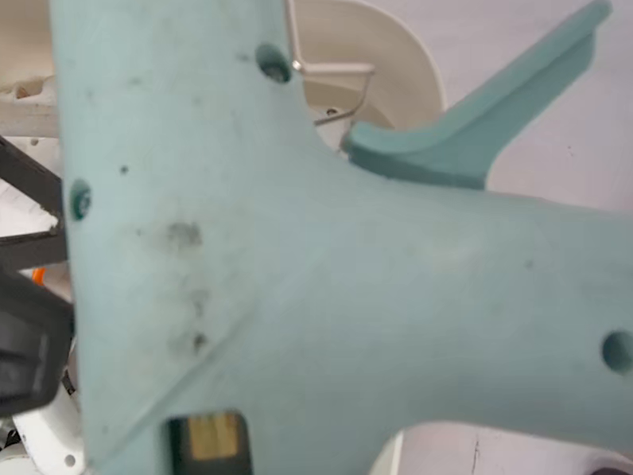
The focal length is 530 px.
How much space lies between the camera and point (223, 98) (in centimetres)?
6.6

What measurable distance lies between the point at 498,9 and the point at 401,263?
282 millimetres

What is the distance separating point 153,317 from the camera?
0.216 ft

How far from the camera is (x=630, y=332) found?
0.242 feet

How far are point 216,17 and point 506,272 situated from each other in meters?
0.05

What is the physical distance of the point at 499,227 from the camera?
0.07 metres

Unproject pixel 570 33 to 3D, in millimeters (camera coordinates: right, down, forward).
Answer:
(36, -28, 83)

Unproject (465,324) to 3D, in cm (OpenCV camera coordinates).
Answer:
(1.8, 1.0, 7.1)

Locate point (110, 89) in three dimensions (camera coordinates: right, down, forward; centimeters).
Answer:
(-2.7, -1.8, 6.7)

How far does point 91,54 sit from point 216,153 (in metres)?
0.02

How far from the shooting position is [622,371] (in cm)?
7.4

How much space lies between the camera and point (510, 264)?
72mm

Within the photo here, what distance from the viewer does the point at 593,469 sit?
27.1 cm

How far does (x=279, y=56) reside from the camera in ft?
0.23

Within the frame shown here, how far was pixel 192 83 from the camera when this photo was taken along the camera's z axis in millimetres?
66

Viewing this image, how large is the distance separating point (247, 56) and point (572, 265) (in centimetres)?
4.8

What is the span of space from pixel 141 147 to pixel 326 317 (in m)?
0.03

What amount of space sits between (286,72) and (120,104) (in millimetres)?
23
